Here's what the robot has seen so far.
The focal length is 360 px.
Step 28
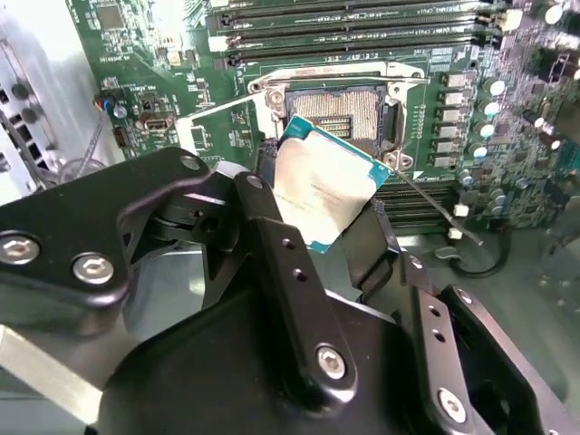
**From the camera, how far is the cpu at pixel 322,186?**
approx. 14.9 centimetres

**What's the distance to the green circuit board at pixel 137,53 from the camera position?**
approx. 20.5 centimetres

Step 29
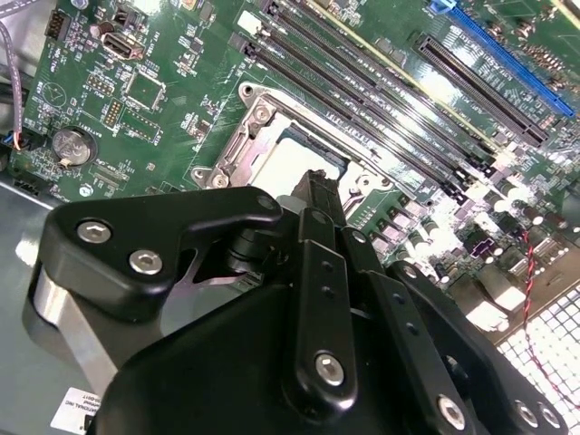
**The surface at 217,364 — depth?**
approx. 6.3 centimetres

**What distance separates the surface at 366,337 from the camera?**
approx. 8.8 centimetres

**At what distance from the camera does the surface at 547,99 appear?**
approx. 18.0 centimetres

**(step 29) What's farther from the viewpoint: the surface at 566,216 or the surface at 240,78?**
the surface at 566,216

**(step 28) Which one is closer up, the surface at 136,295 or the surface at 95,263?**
the surface at 95,263

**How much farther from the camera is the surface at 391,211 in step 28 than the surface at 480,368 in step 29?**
16.9 centimetres

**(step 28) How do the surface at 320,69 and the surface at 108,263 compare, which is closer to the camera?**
the surface at 108,263

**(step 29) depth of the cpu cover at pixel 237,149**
approx. 19.6 centimetres

